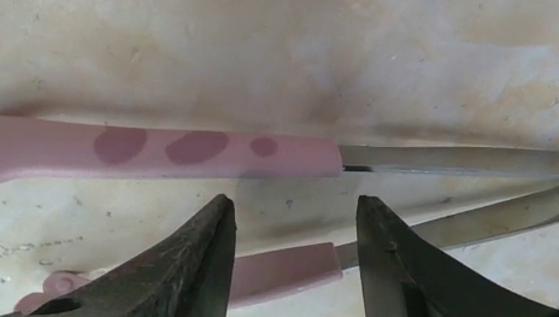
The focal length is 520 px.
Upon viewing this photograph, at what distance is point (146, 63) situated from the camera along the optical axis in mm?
133

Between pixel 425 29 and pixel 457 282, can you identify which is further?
pixel 425 29

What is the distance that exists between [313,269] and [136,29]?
0.086m

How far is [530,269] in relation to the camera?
0.608ft

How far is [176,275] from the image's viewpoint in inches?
3.57

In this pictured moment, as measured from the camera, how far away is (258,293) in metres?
0.157

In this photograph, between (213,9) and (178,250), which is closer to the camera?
(178,250)

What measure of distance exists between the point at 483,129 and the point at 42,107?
0.123 metres

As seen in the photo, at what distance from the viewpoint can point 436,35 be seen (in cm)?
13.4

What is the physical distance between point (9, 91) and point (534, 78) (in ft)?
0.463

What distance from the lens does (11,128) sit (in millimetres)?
128

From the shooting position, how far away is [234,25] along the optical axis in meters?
0.129

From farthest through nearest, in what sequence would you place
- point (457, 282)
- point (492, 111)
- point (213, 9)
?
point (492, 111)
point (213, 9)
point (457, 282)

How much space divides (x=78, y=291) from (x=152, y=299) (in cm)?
1.5

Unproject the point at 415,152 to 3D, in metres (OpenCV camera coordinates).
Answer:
(0.039, -0.002, 0.149)

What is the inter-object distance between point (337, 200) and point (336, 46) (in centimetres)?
5.1

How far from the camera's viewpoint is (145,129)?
0.446ft

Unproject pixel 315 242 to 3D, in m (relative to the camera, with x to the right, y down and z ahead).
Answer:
(0.012, 0.027, 0.171)

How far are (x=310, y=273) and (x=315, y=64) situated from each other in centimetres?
6.4

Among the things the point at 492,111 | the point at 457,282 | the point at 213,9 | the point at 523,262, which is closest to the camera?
the point at 457,282

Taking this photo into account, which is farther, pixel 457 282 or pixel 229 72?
pixel 229 72

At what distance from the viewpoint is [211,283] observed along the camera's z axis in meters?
0.113

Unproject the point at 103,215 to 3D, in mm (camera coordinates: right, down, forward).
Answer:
(-52, 17, 159)
